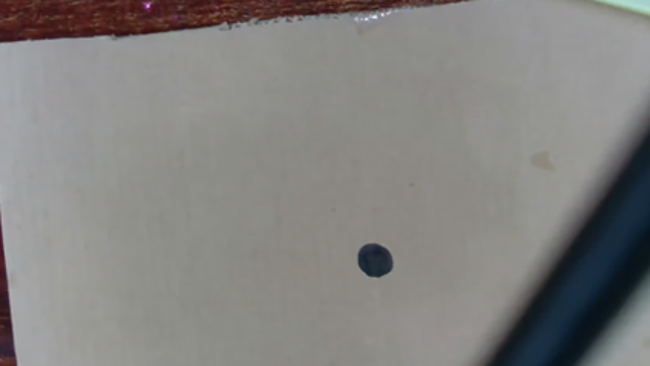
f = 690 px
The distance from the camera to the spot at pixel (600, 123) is 43 cm.
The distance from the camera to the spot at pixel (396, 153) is 44 cm.
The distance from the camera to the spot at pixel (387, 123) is 44 cm.
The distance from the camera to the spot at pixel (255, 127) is 44 cm.
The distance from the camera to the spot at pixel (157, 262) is 44 cm.
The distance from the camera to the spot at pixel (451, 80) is 44 cm.
